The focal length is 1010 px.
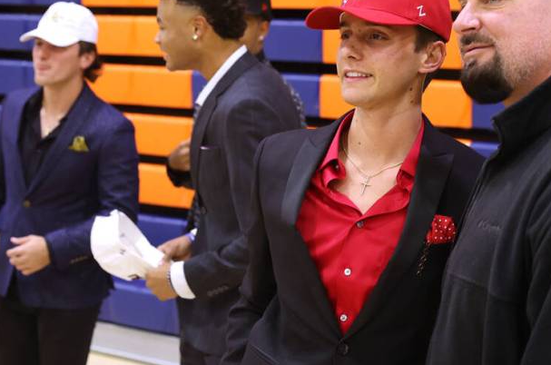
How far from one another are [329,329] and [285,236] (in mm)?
178

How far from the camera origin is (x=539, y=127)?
4.26 ft

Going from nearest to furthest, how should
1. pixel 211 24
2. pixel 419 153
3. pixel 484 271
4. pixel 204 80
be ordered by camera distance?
pixel 484 271
pixel 419 153
pixel 211 24
pixel 204 80

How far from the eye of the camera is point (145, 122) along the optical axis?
495 centimetres

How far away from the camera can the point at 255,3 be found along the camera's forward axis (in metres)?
3.46

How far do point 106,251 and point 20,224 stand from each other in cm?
57

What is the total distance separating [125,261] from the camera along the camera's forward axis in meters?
2.53

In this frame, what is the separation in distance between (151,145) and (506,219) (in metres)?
3.83

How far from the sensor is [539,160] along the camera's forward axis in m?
1.25

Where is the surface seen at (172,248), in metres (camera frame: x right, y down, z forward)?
(-0.28, 0.18, 2.79)

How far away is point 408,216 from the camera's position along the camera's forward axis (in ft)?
5.47

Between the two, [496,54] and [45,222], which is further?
[45,222]

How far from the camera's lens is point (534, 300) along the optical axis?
3.85ft

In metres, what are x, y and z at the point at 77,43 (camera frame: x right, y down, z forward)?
(-0.59, -0.42, 3.05)

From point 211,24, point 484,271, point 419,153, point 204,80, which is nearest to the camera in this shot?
point 484,271

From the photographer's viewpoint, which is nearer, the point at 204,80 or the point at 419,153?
the point at 419,153

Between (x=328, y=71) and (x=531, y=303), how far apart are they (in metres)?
3.53

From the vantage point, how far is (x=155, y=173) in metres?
4.92

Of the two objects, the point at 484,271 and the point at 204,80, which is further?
the point at 204,80

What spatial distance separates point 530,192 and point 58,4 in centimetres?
218

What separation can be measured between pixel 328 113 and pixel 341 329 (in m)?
2.81

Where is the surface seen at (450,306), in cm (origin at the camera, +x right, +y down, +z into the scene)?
(23, 16, 134)

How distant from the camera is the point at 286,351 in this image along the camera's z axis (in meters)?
1.76
